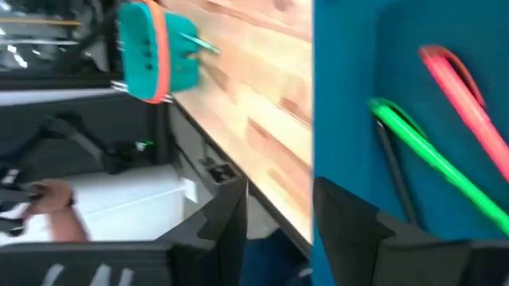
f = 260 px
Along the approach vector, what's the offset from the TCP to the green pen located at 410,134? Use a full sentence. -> Depth-wise, along the approach, the green pen located at 410,134 lies in front of the fingers by 0.097 m.
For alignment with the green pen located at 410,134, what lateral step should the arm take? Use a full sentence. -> In the left-right direction, the green pen located at 410,134 is displaced from the claw by 0.110 m right.
